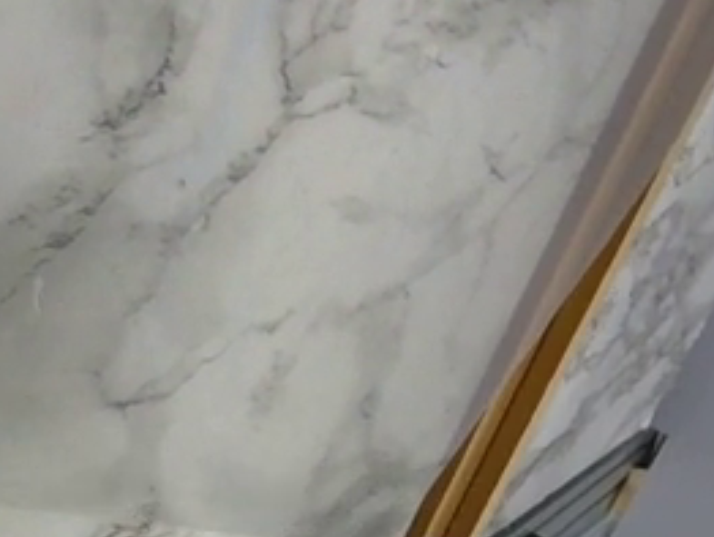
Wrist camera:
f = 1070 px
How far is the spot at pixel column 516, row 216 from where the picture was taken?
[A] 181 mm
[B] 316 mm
B

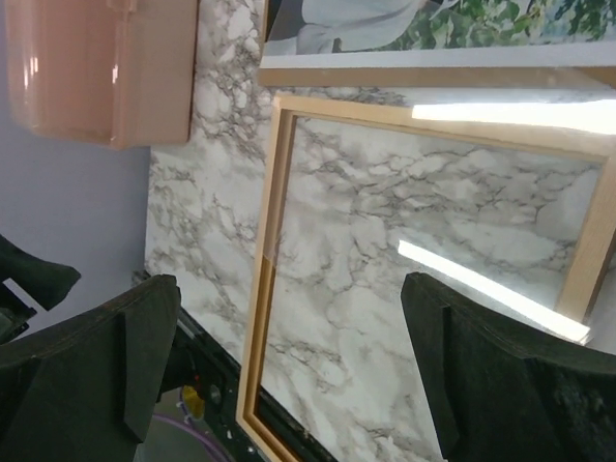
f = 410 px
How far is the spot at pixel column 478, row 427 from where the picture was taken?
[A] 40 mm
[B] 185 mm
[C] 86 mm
C

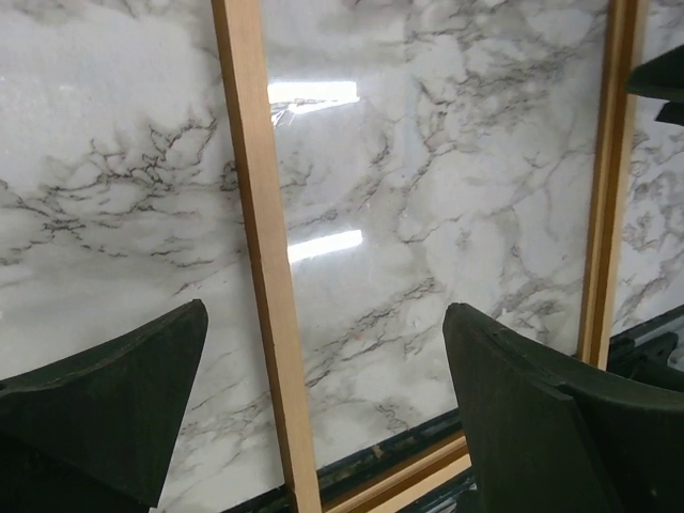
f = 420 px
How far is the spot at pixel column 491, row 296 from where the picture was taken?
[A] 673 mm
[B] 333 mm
B

